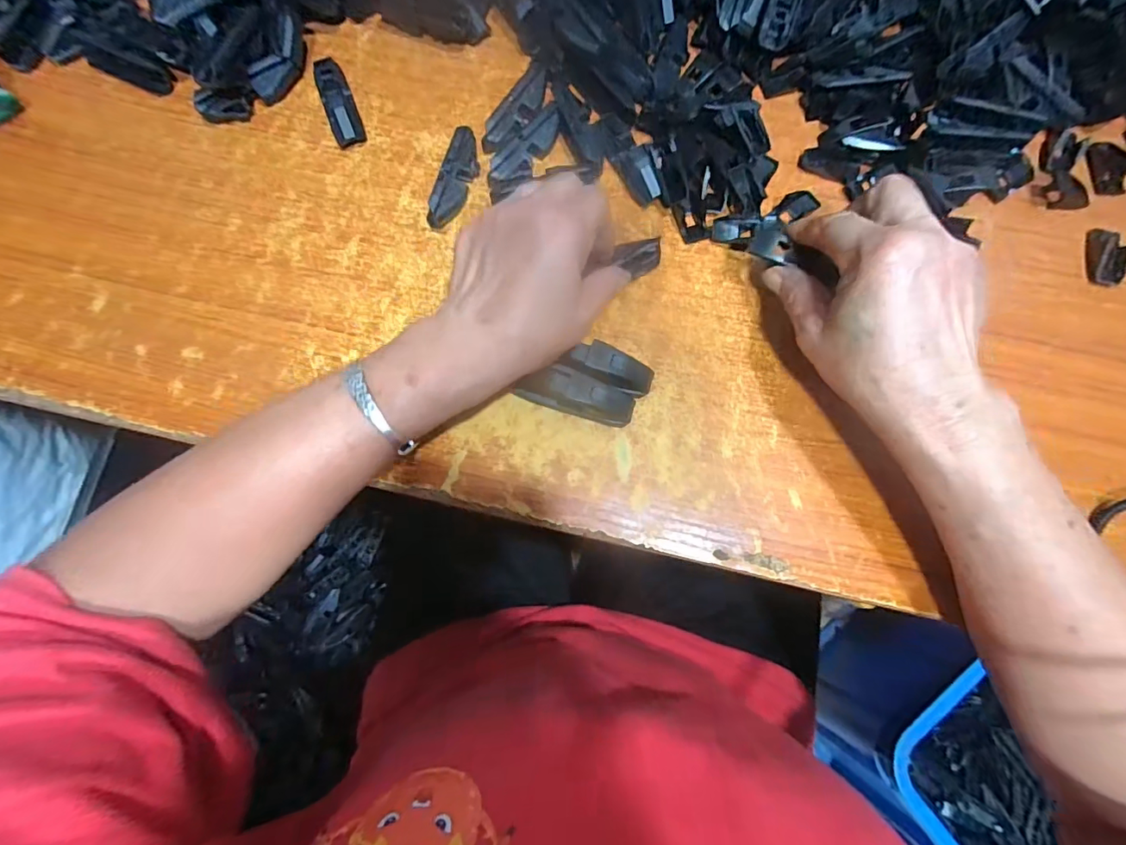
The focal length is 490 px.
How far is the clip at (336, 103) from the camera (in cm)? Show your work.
Edge pixels: (323, 58), (354, 147)
Real size ≈ 6.7 cm
Size in the image = √((354 - 323)² + (147 - 58)²) = 94 px
Distance = focal length · real size / size in the image = 490 · 6.7 / 94 = 34.9 cm
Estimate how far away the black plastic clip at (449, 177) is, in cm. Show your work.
Edge pixels: (473, 130), (433, 230)
Real size ≈ 7.3 cm
Size in the image = √((473 - 433)² + (230 - 130)²) = 108 px
Distance = focal length · real size / size in the image = 490 · 7.3 / 108 = 33.1 cm
